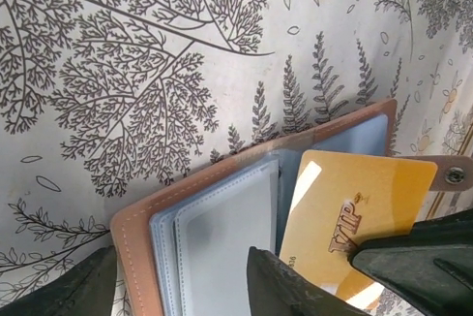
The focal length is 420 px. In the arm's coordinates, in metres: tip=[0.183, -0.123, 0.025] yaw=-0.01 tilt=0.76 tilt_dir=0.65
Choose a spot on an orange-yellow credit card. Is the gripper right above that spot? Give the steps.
Orange-yellow credit card: pixel (360, 192)
Where the gripper would land: (174, 251)
Error right in the picture ≈ 0.081 m
Error up in the picture ≈ 0.011 m
Picture right, in the arm's axes = (cos(yaw), sin(yaw)) = (cos(-0.01), sin(-0.01)) = (1.000, -0.010)
Picture up, in the arm's axes = (-sin(yaw), cos(yaw)) = (0.010, 1.000)
Move = error right × picture right + error up × picture up = 0.081 × (1.000, -0.010) + 0.011 × (0.010, 1.000) = (0.081, 0.010) m
New position = tip + move = (0.183, -0.123) + (0.081, 0.010) = (0.264, -0.113) m
Length of the move = √(0.081² + 0.010²) = 0.082 m
Lined up (within 0.02 m)? 0.082 ≥ 0.02, so no
